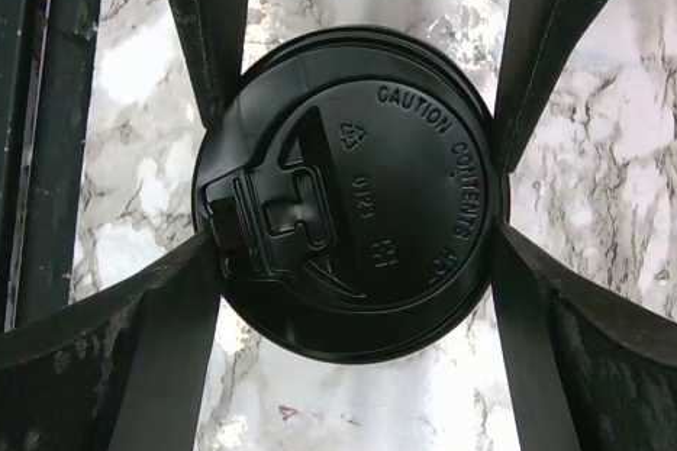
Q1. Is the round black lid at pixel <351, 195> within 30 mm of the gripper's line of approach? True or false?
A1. true

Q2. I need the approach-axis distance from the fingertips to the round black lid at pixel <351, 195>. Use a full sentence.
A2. Projected onto the approach axis, the distance from the fingertips to the round black lid at pixel <351, 195> comes to 6 mm.

